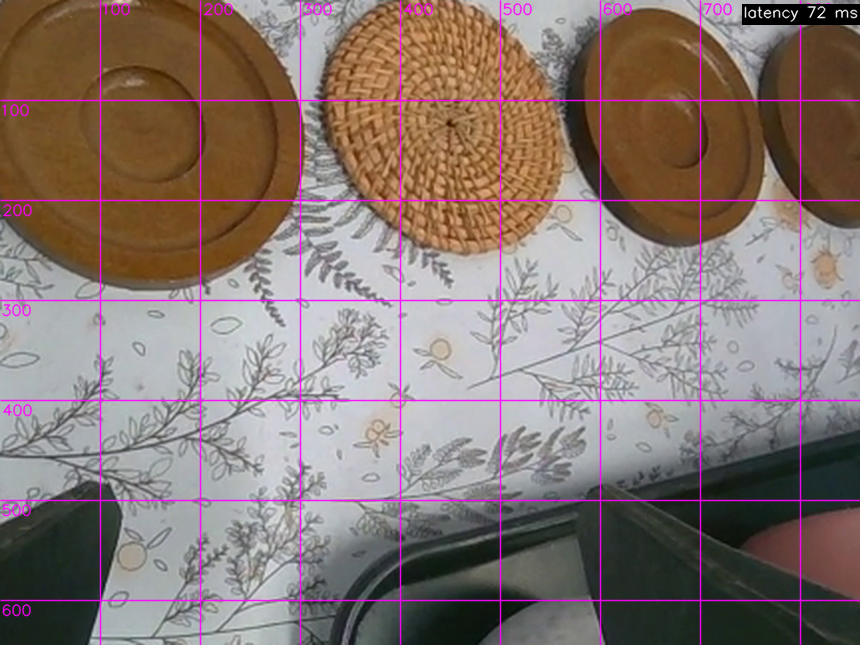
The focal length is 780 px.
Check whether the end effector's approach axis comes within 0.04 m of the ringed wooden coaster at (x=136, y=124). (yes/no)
no

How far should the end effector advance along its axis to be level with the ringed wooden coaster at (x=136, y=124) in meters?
roughly 0.153 m

